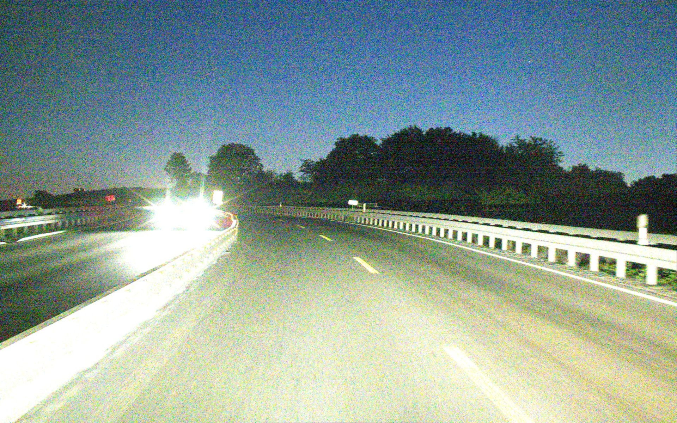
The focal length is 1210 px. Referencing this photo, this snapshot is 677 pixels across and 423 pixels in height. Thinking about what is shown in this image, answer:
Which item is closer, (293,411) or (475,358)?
(293,411)

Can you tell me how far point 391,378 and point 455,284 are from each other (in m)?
10.8

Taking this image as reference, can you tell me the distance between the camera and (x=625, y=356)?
11571mm

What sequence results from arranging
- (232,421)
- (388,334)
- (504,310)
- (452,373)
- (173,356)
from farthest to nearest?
(504,310) → (388,334) → (173,356) → (452,373) → (232,421)

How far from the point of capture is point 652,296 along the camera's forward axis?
18.6 meters

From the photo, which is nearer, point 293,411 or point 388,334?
point 293,411

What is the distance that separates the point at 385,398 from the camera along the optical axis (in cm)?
905

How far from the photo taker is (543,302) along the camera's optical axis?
17473 mm

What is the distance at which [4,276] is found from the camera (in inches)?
841

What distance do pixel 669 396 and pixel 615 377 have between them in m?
0.96

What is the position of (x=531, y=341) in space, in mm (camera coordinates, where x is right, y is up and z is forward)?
(2066, -1411, 12780)

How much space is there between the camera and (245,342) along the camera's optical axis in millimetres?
12521

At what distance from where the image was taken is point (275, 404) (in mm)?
8692

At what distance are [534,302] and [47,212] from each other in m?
30.3

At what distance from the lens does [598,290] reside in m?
19.6

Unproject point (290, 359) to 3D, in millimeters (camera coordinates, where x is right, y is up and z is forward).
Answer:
(-420, -1386, 11076)

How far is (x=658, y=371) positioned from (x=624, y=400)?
65.7 inches

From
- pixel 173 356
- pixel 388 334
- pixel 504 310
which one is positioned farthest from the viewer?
pixel 504 310

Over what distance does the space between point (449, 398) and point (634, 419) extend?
1422mm

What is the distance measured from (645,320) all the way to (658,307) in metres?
1.67

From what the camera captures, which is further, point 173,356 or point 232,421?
point 173,356

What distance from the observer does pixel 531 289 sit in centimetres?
1963

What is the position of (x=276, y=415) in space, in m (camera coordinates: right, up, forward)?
(-0.41, -1.42, 8.27)
